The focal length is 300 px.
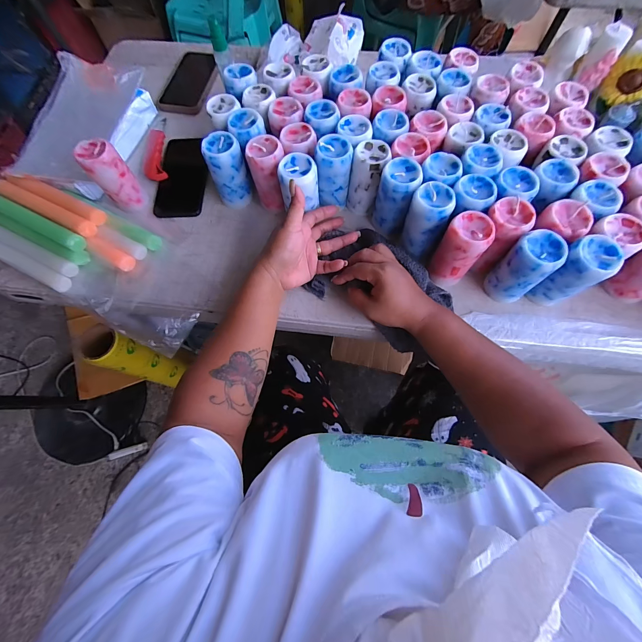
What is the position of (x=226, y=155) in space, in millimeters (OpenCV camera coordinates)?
(-127, -221, 399)

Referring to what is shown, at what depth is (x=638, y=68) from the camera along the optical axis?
45.1cm

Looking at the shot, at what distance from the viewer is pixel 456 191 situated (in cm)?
36.4

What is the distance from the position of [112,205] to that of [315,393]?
467 millimetres

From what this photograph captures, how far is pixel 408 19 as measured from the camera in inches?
44.55

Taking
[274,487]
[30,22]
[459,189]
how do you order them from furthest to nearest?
[30,22]
[459,189]
[274,487]

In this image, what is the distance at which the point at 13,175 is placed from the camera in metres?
0.454

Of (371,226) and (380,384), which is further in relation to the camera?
(380,384)

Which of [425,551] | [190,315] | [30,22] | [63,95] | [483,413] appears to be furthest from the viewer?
[30,22]

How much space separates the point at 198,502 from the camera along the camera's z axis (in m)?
0.222

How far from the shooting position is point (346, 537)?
195mm

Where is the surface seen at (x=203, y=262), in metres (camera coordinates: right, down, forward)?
(-0.174, -0.086, 0.443)

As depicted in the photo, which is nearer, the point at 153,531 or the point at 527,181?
the point at 153,531

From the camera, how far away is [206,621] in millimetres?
150

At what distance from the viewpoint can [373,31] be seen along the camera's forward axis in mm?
1213

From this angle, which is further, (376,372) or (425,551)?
(376,372)

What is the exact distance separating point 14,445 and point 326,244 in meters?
1.422

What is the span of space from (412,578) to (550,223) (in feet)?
1.239

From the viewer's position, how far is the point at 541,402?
0.290 m

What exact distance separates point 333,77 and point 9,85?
163.9 cm

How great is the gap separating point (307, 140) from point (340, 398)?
0.898 m

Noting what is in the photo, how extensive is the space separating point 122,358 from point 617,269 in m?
0.910

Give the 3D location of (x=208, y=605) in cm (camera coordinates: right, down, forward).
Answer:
(-5.9, 14.9, 15.6)
